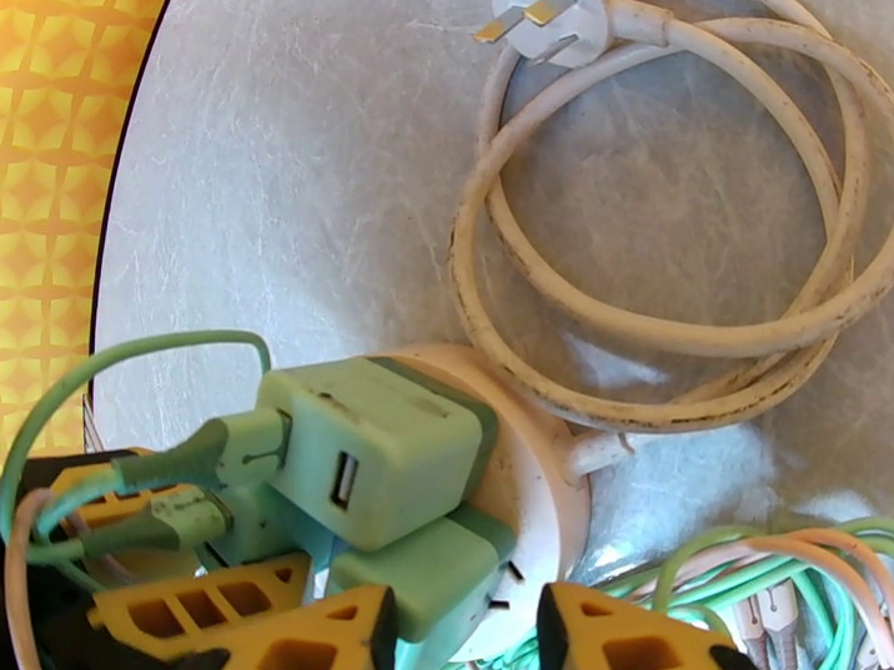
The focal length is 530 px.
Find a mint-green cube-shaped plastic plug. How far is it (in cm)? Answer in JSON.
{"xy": [390, 447], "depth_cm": 9.6}
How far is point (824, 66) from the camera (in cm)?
9.4
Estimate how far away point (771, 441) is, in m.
0.12
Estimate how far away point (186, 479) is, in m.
0.09
